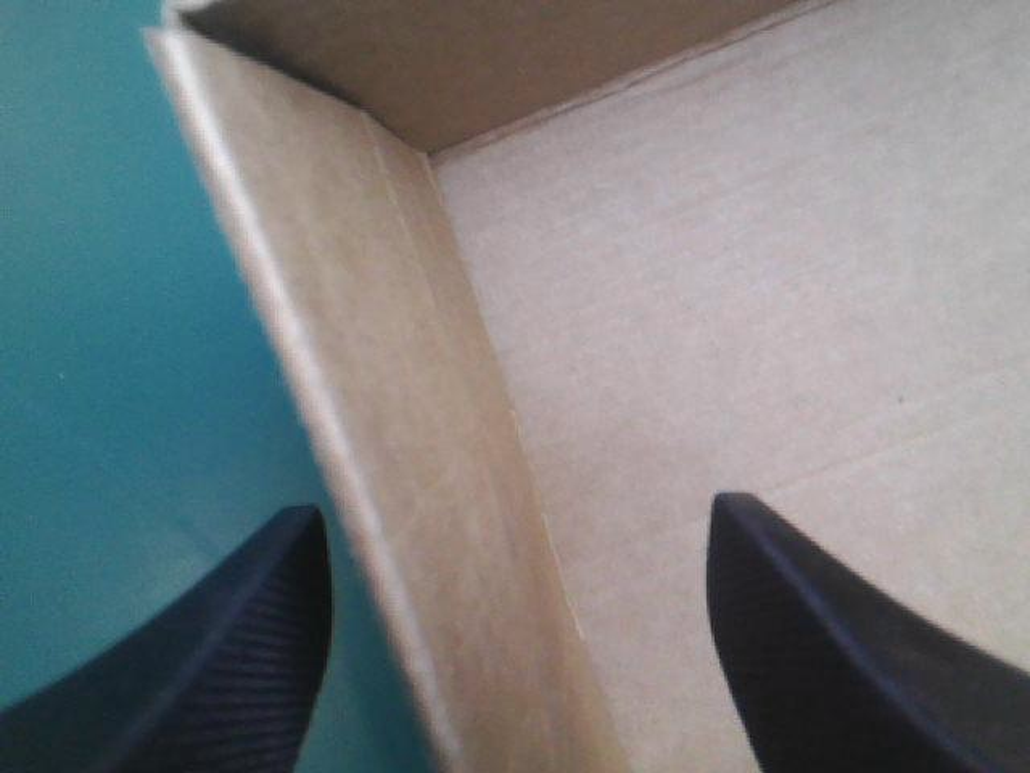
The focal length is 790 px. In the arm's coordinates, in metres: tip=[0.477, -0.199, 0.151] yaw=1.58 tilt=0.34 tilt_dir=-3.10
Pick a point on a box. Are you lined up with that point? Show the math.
Box: pixel (599, 264)
Spot straight below the gripper: (518, 477)
Error right in the picture ~ 0.020 m
Error up in the picture ~ 0.049 m
Picture right, in the arm's axes = (cos(yaw), sin(yaw)) = (cos(1.58), sin(1.58)) = (-0.009, 1.000)
Picture up, in the arm's axes = (-sin(yaw), cos(yaw)) = (-1.000, -0.009)
Move = error right * picture right + error up * picture up = 0.020 * (-0.009, 1.000) + 0.049 * (-1.000, -0.009) = (-0.049, 0.020) m
Goal = tip + move = (0.477, -0.199) + (-0.049, 0.020) = (0.428, -0.179) m
Length of the move = sqrt((-0.049)**2 + 0.020**2) = 0.053 m
Lined up (within 0.02 m)? 0.053 >= 0.02, so no
